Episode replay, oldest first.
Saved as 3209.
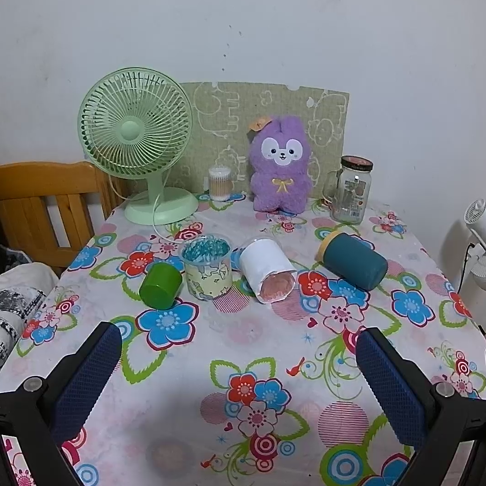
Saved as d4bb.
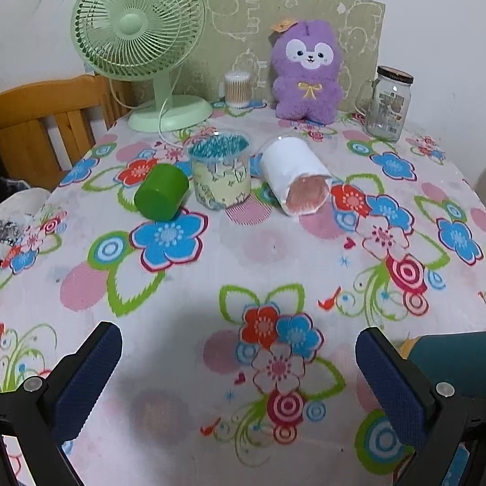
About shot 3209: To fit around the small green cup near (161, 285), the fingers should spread 2 inches.
